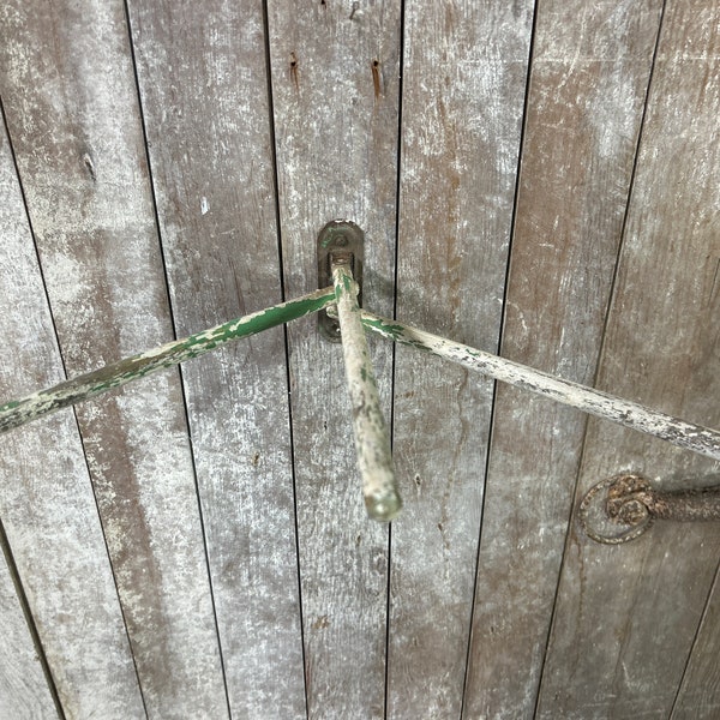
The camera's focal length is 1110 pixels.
depth reading for the metal rod seen at <365, 402> (centimeters) ... 85.7
depth reading for pixel <540, 258> (centimeters) ... 111.8
depth reading for pixel <439, 603> (centimeters) ... 131.7
depth reading for pixel <306, 448> (centimeters) ... 119.1
depth reading for the dark metal hardware seen at <335, 247> (centimeters) ... 108.7
depth reading for pixel <412, 120> (centimeters) ... 104.9
Distance (the metal rod seen at <365, 402>, the dark metal hardware seen at <335, 247>) (centimeters) ... 27.2
